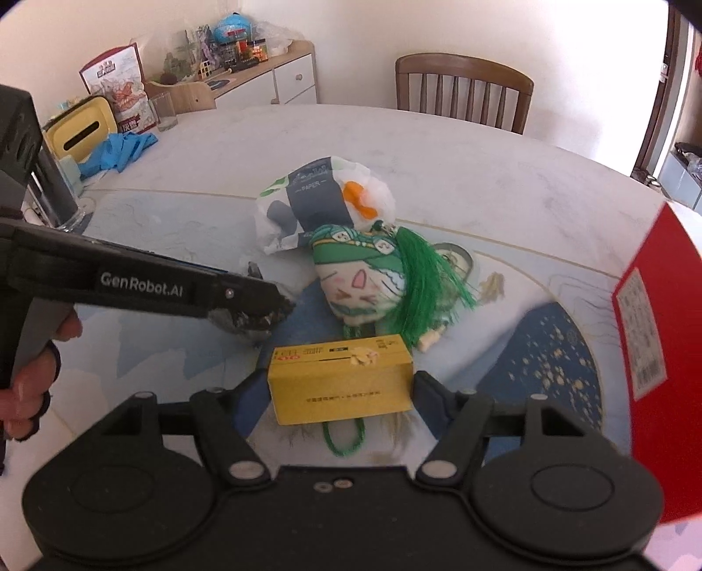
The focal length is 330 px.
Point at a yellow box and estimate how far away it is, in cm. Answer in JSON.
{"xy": [340, 376], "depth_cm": 13.0}
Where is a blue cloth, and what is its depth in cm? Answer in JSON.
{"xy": [119, 149], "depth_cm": 46.2}
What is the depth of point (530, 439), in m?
0.063
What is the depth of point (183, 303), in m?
0.112
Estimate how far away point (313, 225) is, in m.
0.261
